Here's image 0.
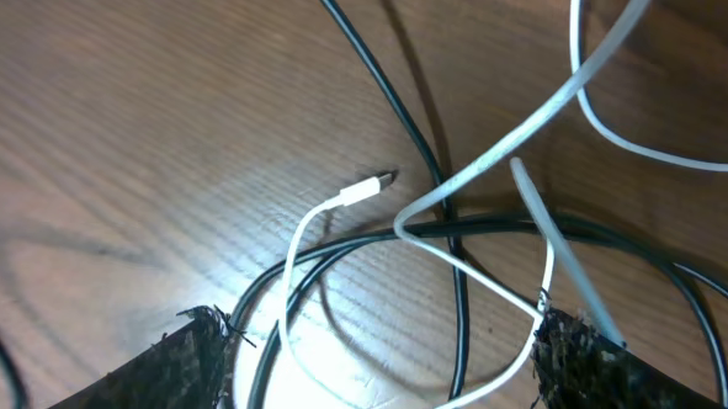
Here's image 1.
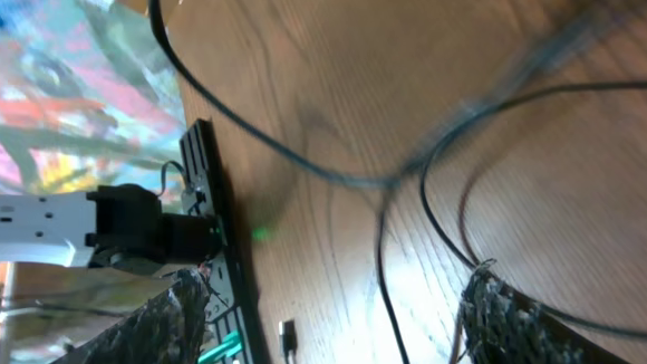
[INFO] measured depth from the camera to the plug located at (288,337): 15 in
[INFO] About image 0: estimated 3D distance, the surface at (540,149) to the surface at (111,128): 8 in
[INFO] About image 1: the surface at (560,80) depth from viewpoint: 10 in
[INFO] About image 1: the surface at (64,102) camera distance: 35 in
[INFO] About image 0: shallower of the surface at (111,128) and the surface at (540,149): the surface at (540,149)
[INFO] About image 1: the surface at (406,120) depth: 14 in
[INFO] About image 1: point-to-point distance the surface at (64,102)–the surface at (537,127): 40 in
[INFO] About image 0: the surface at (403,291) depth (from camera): 7 in
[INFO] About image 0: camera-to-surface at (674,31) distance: 6 in
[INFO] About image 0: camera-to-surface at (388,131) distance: 7 in
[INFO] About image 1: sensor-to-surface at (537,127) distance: 11 in
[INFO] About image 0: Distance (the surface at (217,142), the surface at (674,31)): 8 in
